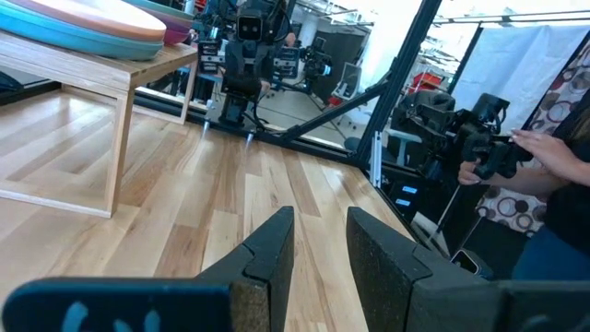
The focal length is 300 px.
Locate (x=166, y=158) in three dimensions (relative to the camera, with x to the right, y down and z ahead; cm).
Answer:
(-22.6, -1.8, 51.4)

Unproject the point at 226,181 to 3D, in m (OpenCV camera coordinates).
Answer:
(-0.122, 0.021, 0.514)

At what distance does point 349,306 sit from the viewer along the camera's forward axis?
0.340 m

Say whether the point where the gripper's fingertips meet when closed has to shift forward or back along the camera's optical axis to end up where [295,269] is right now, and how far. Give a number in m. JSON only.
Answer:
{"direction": "forward", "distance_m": 0.258}

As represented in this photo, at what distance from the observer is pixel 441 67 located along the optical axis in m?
3.459

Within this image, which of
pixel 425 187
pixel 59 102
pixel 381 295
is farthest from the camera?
pixel 425 187

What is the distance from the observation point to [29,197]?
323 mm

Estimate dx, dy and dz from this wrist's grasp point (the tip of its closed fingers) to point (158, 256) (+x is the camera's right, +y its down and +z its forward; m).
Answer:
(-0.157, 0.074, 0.205)

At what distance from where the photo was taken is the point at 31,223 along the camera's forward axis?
0.298m

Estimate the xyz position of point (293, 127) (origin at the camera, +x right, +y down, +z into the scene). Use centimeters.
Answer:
(-0.9, -10.6, 77.3)

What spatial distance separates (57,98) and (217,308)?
736 millimetres

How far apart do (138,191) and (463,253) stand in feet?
1.561

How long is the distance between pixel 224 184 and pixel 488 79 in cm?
282.5

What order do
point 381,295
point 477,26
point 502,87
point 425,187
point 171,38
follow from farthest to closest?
point 477,26
point 502,87
point 425,187
point 171,38
point 381,295

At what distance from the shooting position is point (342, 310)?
33.2 centimetres

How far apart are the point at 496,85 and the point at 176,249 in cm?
286.5

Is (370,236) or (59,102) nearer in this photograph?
(370,236)

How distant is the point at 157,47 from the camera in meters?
0.346

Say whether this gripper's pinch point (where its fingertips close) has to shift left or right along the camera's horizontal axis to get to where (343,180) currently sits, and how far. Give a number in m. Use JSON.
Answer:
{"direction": "right", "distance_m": 0.100}

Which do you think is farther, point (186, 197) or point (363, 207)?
point (363, 207)

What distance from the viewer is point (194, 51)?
1.889ft

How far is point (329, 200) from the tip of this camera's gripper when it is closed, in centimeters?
47.6

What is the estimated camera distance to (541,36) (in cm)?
215.2

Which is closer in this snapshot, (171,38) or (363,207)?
(171,38)

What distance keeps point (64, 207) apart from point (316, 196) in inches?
15.16

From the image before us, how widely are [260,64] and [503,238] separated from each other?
233.4 cm

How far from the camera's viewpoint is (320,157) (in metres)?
0.805
